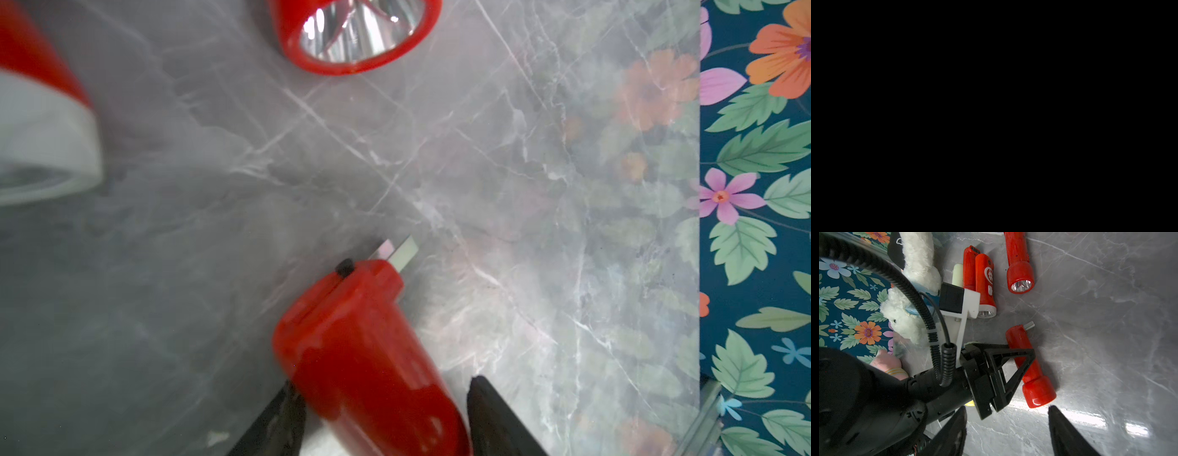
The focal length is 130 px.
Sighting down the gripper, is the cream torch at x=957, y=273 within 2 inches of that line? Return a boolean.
False
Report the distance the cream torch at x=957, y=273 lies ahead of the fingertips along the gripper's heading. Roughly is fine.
11 inches
